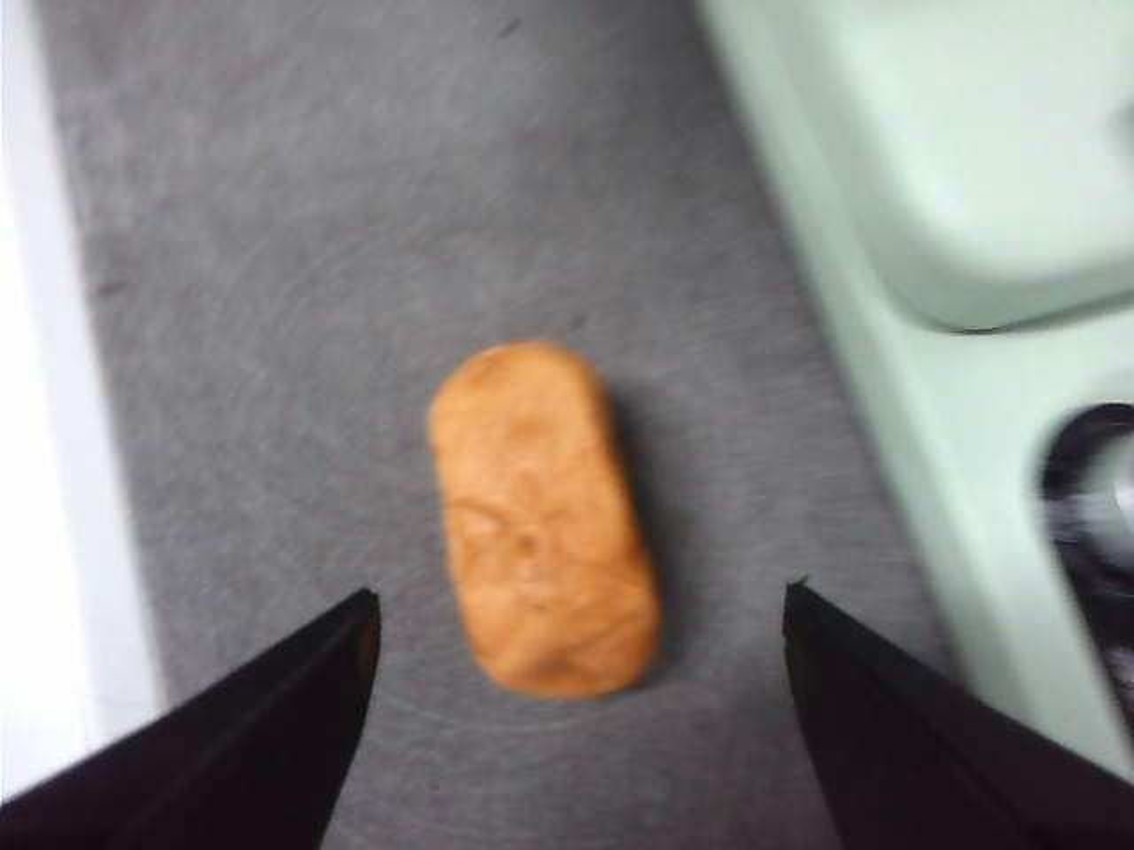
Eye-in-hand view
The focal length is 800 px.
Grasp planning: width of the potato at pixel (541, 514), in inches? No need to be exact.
2 in

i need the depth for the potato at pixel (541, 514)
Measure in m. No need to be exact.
About 0.19 m.

